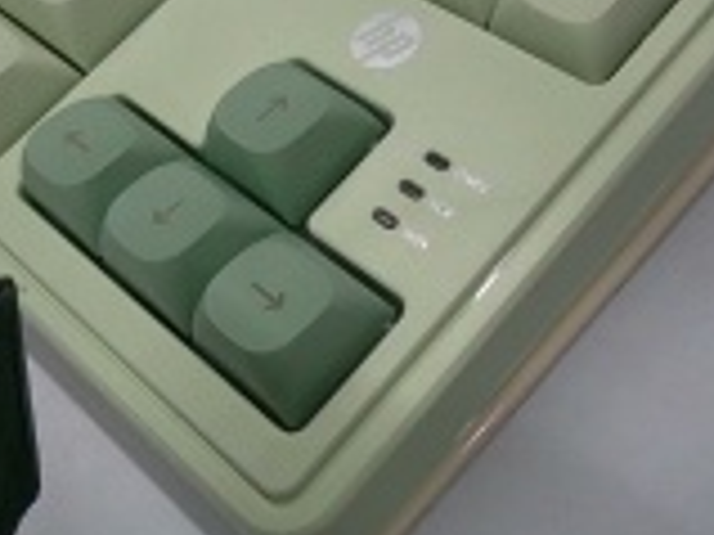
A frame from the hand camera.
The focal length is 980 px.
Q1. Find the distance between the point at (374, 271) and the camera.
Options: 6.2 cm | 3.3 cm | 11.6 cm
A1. 11.6 cm

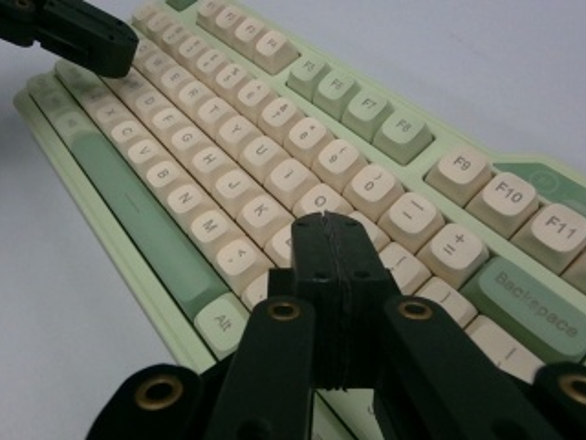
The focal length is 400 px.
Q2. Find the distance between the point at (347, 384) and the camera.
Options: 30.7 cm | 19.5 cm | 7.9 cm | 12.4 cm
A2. 7.9 cm

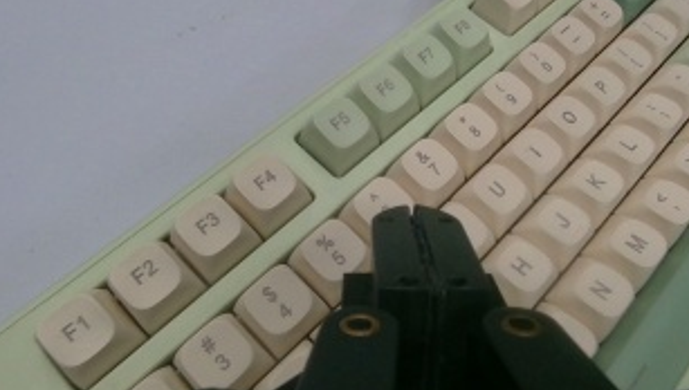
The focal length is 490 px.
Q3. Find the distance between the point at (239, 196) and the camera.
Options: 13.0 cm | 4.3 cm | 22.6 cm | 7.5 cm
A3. 13.0 cm

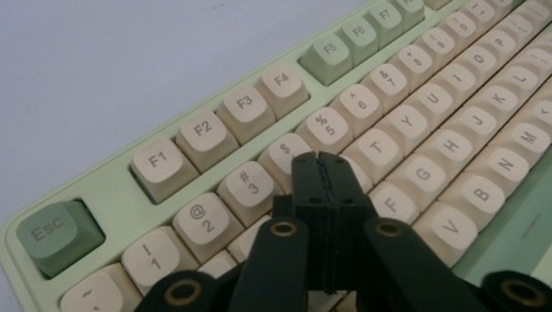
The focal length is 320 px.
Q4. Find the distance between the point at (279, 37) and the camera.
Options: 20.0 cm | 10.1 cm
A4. 20.0 cm

